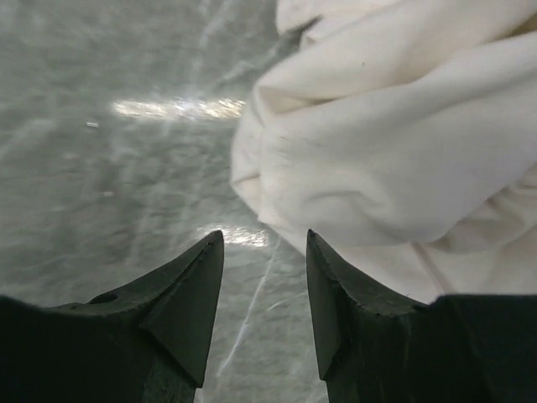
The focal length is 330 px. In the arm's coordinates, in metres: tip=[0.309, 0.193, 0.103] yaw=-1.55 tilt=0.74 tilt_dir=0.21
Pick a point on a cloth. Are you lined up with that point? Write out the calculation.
Cloth: pixel (387, 140)
Spot straight below the gripper: (284, 214)
Offset right in the picture ≈ 0.055 m
Offset up in the picture ≈ 0.045 m
Picture right, in the arm's axes = (cos(yaw), sin(yaw)) = (cos(-1.55), sin(-1.55)) = (0.021, -1.000)
Picture up, in the arm's axes = (-sin(yaw), cos(yaw)) = (1.000, 0.021)
Move = offset right × picture right + offset up × picture up = 0.055 × (0.021, -1.000) + 0.045 × (1.000, 0.021) = (0.046, -0.054) m
New position = tip + move = (0.309, 0.193) + (0.046, -0.054) = (0.355, 0.139) m
Length of the move = √(0.046² + (-0.054)²) = 0.071 m
Lined up (within 0.02 m)? 0.071 ≥ 0.02, so no
